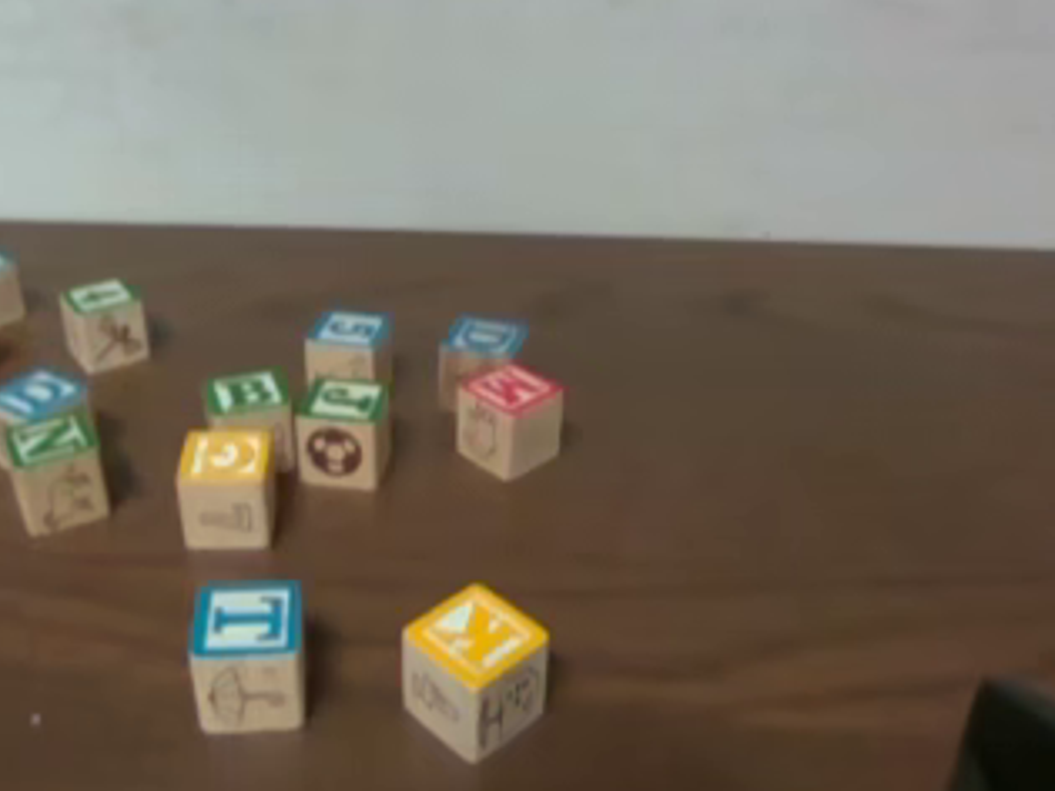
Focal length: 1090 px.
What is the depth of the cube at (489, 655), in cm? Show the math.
Actual size ≈ 4.2 cm
Edge pixels: (424, 721), (528, 617)
Size in the image = √((528 − 424)² + (721 − 617)²) = 147 px
Distance from the camera = focal length × actual size / size in the image = 1090 × 4.2 / 147 = 31.1 cm
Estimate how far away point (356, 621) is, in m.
0.351
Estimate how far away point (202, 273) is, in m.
0.579
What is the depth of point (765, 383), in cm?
47.2
